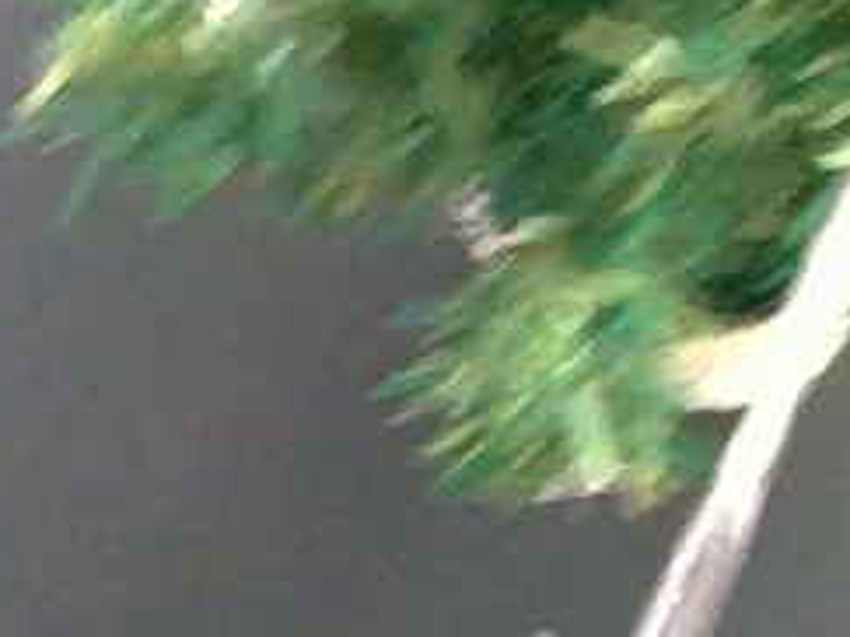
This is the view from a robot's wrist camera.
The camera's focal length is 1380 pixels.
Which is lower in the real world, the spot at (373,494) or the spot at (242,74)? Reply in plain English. The one that's lower is the spot at (373,494).
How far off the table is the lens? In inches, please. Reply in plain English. The lens's height over the table is 13.5 inches.
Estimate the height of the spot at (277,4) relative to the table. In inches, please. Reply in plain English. Measured up from the table, the spot at (277,4) is at 8.5 inches.
